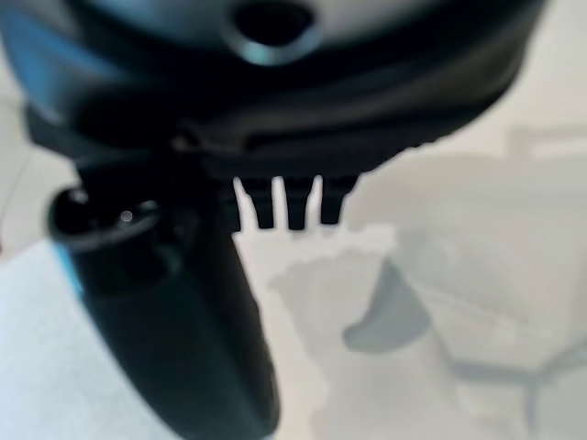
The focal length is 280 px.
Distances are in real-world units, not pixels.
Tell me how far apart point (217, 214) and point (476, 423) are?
0.182m

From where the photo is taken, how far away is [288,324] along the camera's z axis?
235 millimetres

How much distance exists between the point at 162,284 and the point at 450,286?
16.9 centimetres

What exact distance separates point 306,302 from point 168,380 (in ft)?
0.541

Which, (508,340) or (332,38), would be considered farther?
(508,340)

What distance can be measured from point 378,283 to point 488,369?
75mm

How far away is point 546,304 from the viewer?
0.471 feet

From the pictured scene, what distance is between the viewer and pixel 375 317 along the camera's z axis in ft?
0.633

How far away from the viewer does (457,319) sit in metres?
0.165

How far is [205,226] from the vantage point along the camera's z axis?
0.211 ft

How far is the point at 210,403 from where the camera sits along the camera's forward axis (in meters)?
0.076

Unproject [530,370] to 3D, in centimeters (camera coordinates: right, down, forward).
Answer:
(12.3, 7.3, 14.2)

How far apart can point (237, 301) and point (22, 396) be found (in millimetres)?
266

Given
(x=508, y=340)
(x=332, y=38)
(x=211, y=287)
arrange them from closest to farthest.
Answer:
1. (x=332, y=38)
2. (x=211, y=287)
3. (x=508, y=340)

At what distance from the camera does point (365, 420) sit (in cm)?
18.4

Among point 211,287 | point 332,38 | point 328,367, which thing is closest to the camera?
point 332,38

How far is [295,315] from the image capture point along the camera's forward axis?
232 mm

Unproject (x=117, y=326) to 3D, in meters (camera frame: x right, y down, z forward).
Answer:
(-0.038, 0.021, 0.061)

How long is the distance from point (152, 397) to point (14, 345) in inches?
10.91

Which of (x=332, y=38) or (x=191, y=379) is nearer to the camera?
(x=332, y=38)

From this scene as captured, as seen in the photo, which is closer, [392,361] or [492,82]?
[492,82]

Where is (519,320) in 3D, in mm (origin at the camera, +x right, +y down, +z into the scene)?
(122, 49, 149)

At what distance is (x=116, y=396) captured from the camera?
0.659 ft
